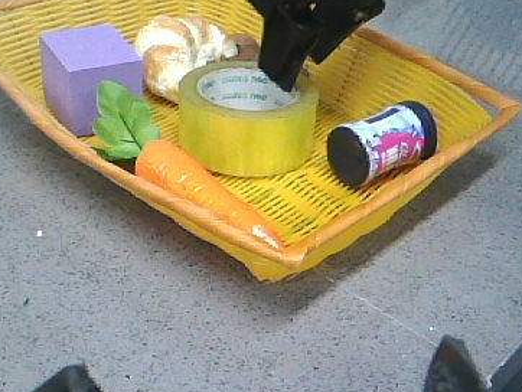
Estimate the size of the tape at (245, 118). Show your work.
Real size ≈ 10.6 cm
Edge pixels: (179, 116), (316, 116)
Size in the image = 316 − 179 = 137 px
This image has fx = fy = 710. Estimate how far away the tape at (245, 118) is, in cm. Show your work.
Distance = focal length × real size / size in the image = 710 × 10.6 / 137 = 54.9 cm
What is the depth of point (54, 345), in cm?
41.6
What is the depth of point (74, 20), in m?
0.642
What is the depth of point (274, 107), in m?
0.589
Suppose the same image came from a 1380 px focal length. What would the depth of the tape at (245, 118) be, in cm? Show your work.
Distance = focal length × real size / size in the image = 1380 × 10.6 / 137 = 106.8 cm
